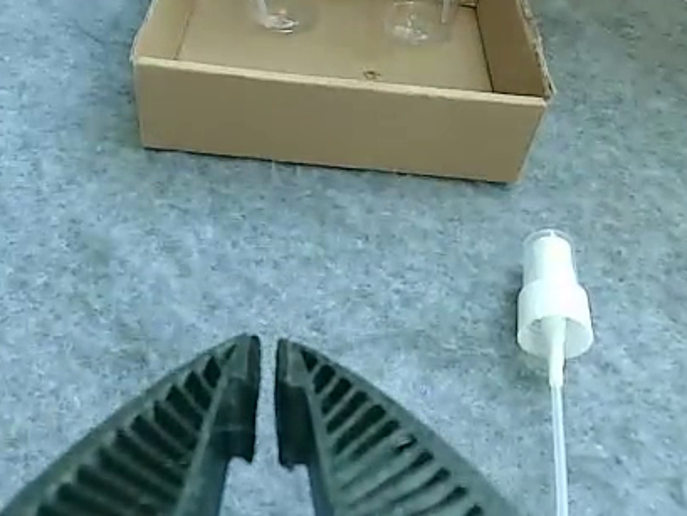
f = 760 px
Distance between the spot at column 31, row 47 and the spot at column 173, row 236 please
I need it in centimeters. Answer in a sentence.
Going straight from the spot at column 31, row 47 to the spot at column 173, row 236 covers 13.7 centimeters.
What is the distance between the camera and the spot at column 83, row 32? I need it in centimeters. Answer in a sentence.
The image puts the spot at column 83, row 32 at a depth of 34.8 centimeters.
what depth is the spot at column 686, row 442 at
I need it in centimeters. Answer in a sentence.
The spot at column 686, row 442 lies at roughly 23.6 centimeters from the camera.
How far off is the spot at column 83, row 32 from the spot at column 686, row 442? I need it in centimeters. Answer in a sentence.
The estimated distance from the spot at column 83, row 32 to the spot at column 686, row 442 is 29.9 centimeters.
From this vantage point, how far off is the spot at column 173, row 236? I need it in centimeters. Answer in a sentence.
The spot at column 173, row 236 has a depth from the camera of 26.9 centimeters.
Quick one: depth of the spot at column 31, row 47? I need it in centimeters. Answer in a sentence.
Along the camera's viewing axis, the spot at column 31, row 47 is 33.6 centimeters out.
